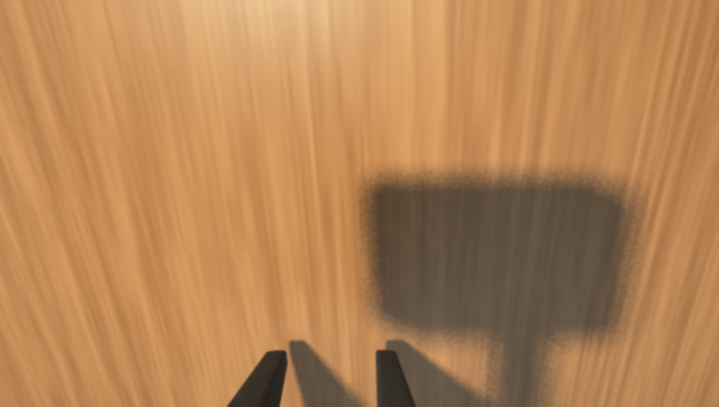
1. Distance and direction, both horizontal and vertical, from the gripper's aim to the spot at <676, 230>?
To face the spot at <676, 230> head-on, the hand should translate 0.086 m to the right and 0.031 m up.
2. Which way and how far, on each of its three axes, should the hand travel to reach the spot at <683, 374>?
From the current fingertip position, the spot at <683, 374> is reached by moving 0.100 m to the right, 0.014 m down and 0.011 m forward.
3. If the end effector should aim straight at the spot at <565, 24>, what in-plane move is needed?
In the wrist camera view, aligning the jaws with the spot at <565, 24> takes a move of 0.050 m to the right and 0.078 m up.
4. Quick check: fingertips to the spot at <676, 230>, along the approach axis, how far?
Counting only the direction the gripper points, the spot at <676, 230> is ahead of the jaw tips by 0.011 m.
